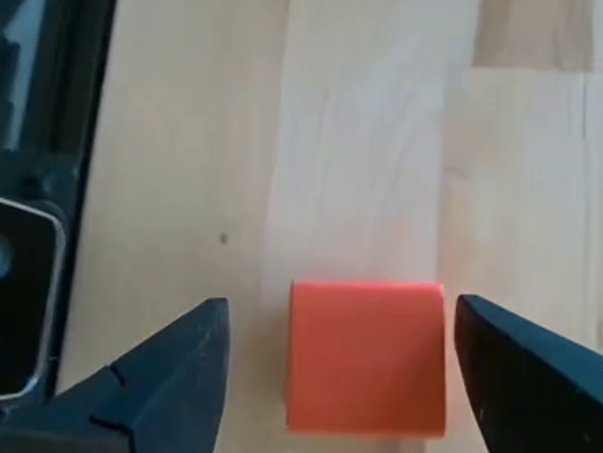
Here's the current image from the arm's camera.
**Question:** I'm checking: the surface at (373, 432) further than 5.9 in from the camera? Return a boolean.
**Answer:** False

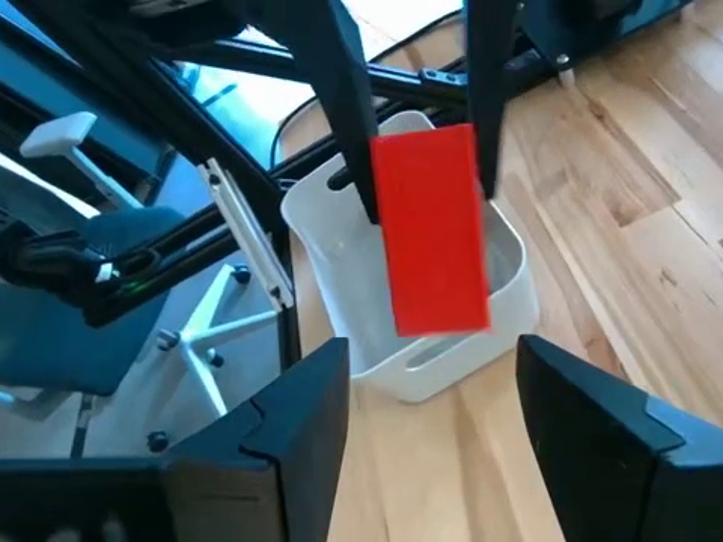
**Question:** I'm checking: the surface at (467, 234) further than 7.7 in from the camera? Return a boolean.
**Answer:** False

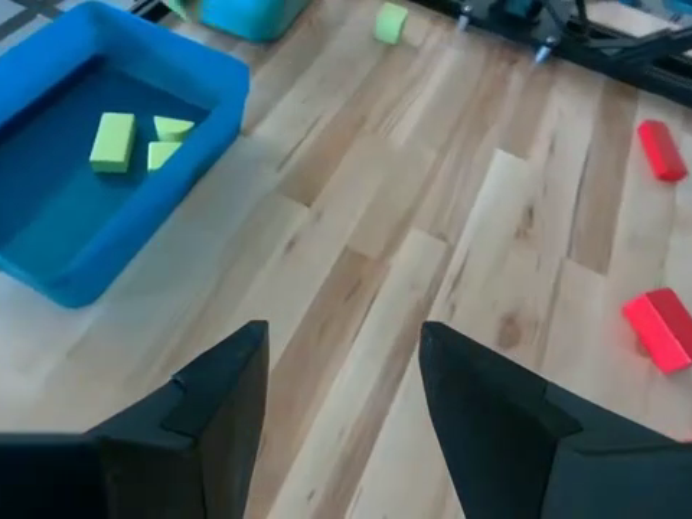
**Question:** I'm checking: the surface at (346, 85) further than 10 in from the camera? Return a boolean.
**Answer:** True

